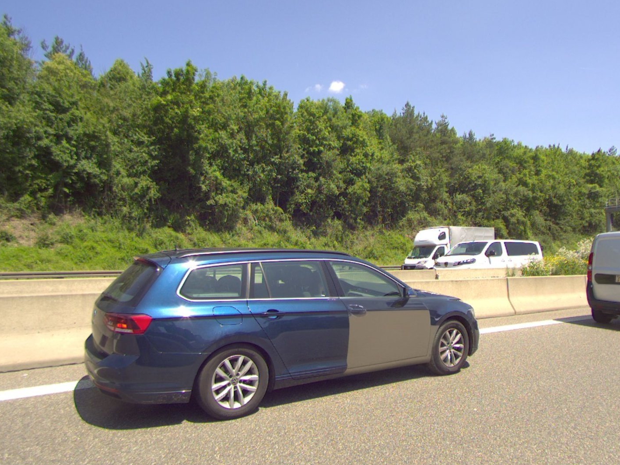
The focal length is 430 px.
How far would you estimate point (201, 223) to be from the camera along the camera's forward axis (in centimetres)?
3701

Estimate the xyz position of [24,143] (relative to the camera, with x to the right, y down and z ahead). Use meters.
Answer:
(-20.76, -6.20, 31.08)

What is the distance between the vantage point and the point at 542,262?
1281 cm

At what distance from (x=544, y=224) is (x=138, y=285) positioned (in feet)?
230

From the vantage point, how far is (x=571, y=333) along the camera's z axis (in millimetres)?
7590

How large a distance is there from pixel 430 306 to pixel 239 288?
233cm

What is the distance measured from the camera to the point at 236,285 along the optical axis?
3.79 meters

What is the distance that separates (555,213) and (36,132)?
65.7 m

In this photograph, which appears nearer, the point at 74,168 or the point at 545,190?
the point at 74,168

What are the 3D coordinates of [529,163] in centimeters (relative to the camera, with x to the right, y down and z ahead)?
(3156, -946, 6299)

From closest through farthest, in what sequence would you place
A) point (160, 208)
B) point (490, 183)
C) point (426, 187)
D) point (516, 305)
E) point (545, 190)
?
point (516, 305) → point (160, 208) → point (426, 187) → point (490, 183) → point (545, 190)

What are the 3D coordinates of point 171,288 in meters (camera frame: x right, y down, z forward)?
(-1.23, 0.48, 3.77)

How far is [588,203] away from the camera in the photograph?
234 feet

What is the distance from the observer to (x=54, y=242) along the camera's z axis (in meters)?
28.5

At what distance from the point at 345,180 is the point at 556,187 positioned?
37100mm

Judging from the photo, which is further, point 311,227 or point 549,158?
point 549,158

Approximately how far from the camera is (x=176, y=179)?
123 ft

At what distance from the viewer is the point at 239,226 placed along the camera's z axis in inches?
1443

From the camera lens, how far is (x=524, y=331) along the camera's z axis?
25.5 ft

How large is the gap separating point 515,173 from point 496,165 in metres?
3.07

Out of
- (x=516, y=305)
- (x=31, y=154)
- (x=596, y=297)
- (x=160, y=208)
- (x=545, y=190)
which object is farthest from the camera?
(x=545, y=190)

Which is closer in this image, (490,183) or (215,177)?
(215,177)

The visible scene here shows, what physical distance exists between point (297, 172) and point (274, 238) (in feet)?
24.2
